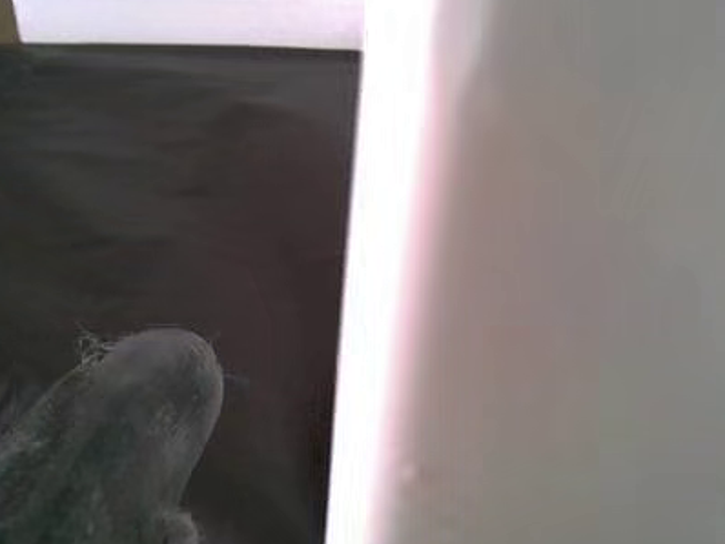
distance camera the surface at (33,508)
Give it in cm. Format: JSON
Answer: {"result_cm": 6.4}
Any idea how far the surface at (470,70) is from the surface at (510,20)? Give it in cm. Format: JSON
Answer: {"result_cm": 0.4}
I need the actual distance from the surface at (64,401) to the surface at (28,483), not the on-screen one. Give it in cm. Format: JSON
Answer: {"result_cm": 0.8}
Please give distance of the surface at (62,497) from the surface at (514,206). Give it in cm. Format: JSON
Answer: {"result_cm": 4.8}
